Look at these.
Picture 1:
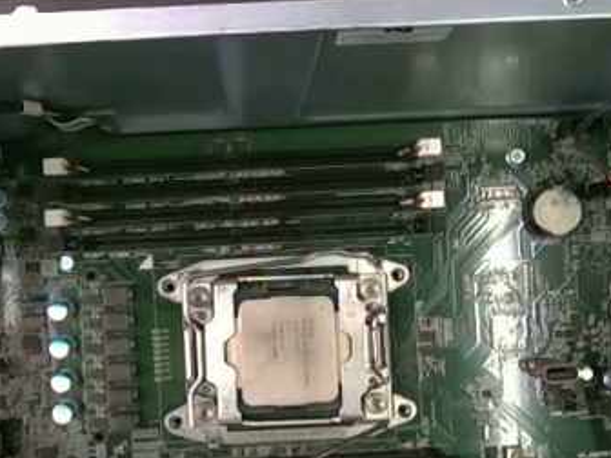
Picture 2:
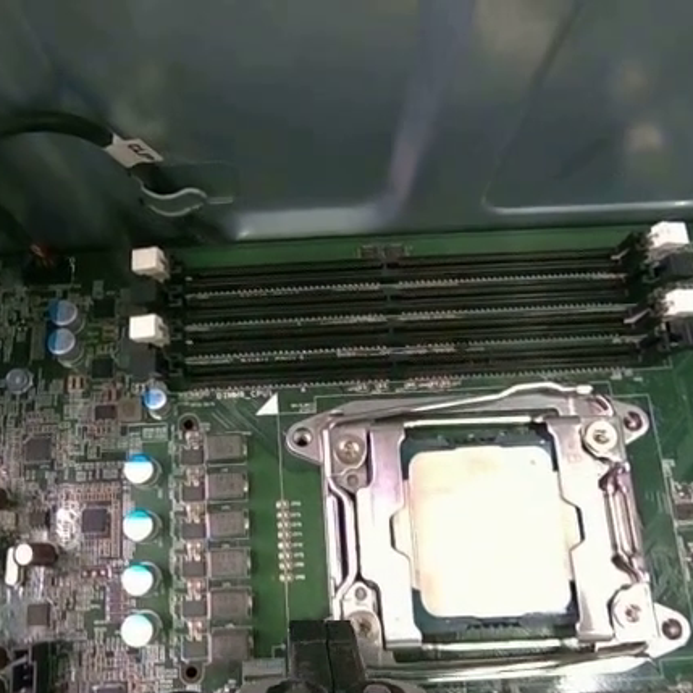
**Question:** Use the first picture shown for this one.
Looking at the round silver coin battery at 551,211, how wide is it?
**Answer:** 0.024 metres

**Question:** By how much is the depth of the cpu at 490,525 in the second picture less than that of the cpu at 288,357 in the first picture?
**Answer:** 0.122 metres

